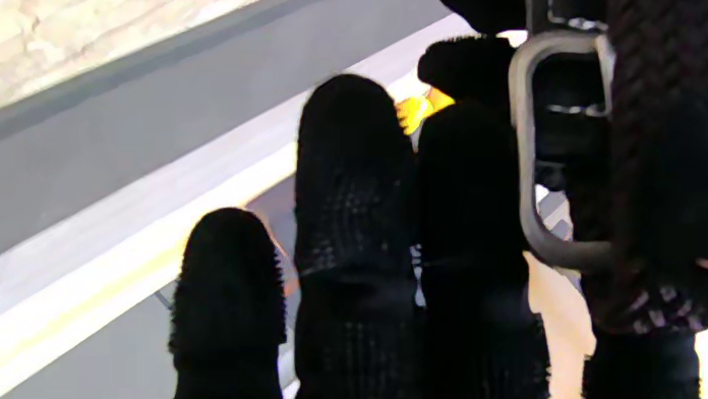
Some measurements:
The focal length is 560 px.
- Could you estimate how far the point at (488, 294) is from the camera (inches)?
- Close to 4.0 in.
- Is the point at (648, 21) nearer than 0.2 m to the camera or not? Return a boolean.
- true
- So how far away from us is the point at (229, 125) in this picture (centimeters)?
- I'd estimate 46.1 cm.
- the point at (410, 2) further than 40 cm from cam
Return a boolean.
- true
